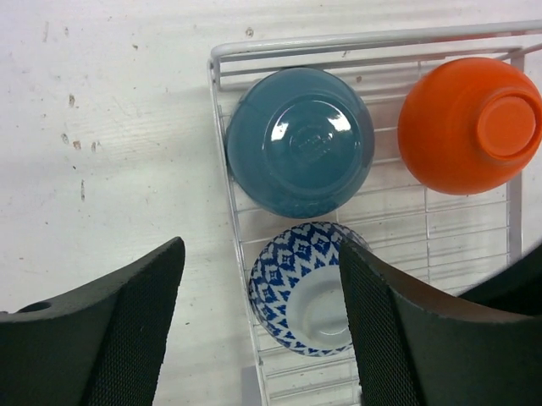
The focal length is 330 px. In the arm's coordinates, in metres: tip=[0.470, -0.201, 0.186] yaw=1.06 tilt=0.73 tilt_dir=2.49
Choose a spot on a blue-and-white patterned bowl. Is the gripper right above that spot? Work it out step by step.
Blue-and-white patterned bowl: at (296, 298)
Spot straight below the gripper: (241, 210)
Offset right in the picture ≈ 0.035 m
Offset up in the picture ≈ -0.053 m
Picture right, in the arm's axes = (cos(yaw), sin(yaw)) = (cos(1.06), sin(1.06)) = (0.489, 0.872)
Picture up, in the arm's axes = (-sin(yaw), cos(yaw)) = (-0.872, 0.489)
Move = offset right * picture right + offset up * picture up = 0.035 * (0.489, 0.872) + (-0.053) * (-0.872, 0.489) = (0.063, 0.005) m
Target = tip + move = (0.470, -0.201) + (0.063, 0.005) = (0.533, -0.196) m
Distance to move = sqrt(0.063^2 + 0.005^2) = 0.063 m
Lined up (within 0.02 m)? 0.063 >= 0.02, so no
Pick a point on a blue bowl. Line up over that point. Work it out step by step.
Blue bowl: at (300, 134)
Spot straight below the gripper: (241, 210)
Offset right in the picture ≈ 0.035 m
Offset up in the picture ≈ 0.063 m
Picture right, in the arm's axes = (cos(yaw), sin(yaw)) = (cos(1.06), sin(1.06)) = (0.489, 0.872)
Picture up, in the arm's axes = (-sin(yaw), cos(yaw)) = (-0.872, 0.489)
Move = offset right * picture right + offset up * picture up = 0.035 * (0.489, 0.872) + 0.063 * (-0.872, 0.489) = (-0.038, 0.061) m
Target = tip + move = (0.470, -0.201) + (-0.038, 0.061) = (0.432, -0.140) m
Distance to move = sqrt((-0.038)^2 + 0.061^2) = 0.072 m
Already lined up (within 0.02 m)? 0.072 >= 0.02, so no
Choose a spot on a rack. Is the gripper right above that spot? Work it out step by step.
Rack: at (450, 241)
Spot straight below the gripper: (241, 210)
Offset right in the picture ≈ 0.225 m
Offset up in the picture ≈ -0.037 m
Picture right, in the arm's axes = (cos(yaw), sin(yaw)) = (cos(1.06), sin(1.06)) = (0.489, 0.872)
Picture up, in the arm's axes = (-sin(yaw), cos(yaw)) = (-0.872, 0.489)
Move = offset right * picture right + offset up * picture up = 0.225 * (0.489, 0.872) + (-0.037) * (-0.872, 0.489) = (0.142, 0.178) m
Target = tip + move = (0.470, -0.201) + (0.142, 0.178) = (0.612, -0.023) m
Distance to move = sqrt(0.142^2 + 0.178^2) = 0.228 m
Lined up (within 0.02 m)? 0.228 >= 0.02, so no
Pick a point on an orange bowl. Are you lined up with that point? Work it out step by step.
Orange bowl: at (469, 130)
Spot straight below the gripper: (241, 210)
Offset right in the picture ≈ 0.154 m
Offset up in the picture ≈ 0.068 m
Picture right, in the arm's axes = (cos(yaw), sin(yaw)) = (cos(1.06), sin(1.06)) = (0.489, 0.872)
Picture up, in the arm's axes = (-sin(yaw), cos(yaw)) = (-0.872, 0.489)
Move = offset right * picture right + offset up * picture up = 0.154 * (0.489, 0.872) + 0.068 * (-0.872, 0.489) = (0.016, 0.168) m
Target = tip + move = (0.470, -0.201) + (0.016, 0.168) = (0.486, -0.033) m
Distance to move = sqrt(0.016^2 + 0.168^2) = 0.169 m
Lined up (within 0.02 m)? 0.169 >= 0.02, so no
